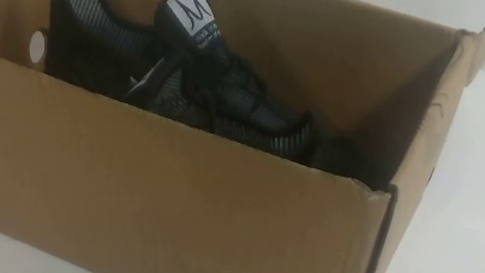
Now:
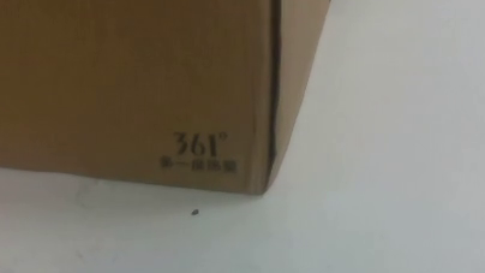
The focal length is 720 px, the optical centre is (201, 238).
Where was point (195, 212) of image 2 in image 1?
out of view
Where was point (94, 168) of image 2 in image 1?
out of view
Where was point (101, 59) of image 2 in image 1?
[223, 234]
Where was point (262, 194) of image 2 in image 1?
out of view
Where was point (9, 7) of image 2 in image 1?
[161, 178]
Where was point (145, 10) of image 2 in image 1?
[271, 214]
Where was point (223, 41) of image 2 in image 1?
[328, 255]
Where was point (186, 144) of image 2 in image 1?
out of view
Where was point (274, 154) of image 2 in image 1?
out of view
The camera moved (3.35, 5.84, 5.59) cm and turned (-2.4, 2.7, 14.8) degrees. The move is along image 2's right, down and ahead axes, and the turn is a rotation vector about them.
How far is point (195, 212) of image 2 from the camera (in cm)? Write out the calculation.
Match in image 1: out of view, so can't triangulate
Estimated depth ≈ 33.4 cm
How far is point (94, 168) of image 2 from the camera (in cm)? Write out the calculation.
Match in image 1: out of view, so can't triangulate
Estimated depth ≈ 35.3 cm
